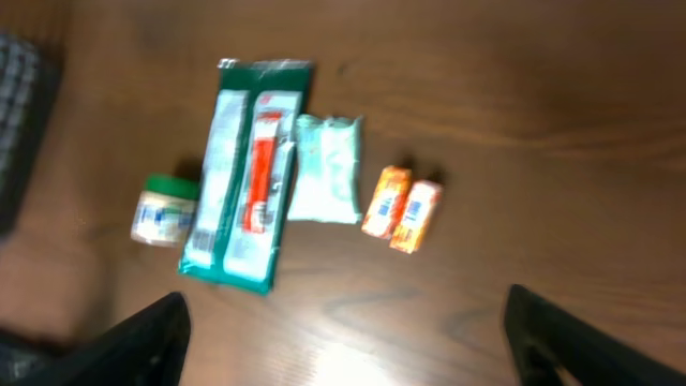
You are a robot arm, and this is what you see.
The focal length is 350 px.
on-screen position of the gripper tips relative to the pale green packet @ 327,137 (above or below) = below
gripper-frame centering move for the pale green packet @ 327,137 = 17 mm to the left, 46 mm down
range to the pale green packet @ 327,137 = 427 mm
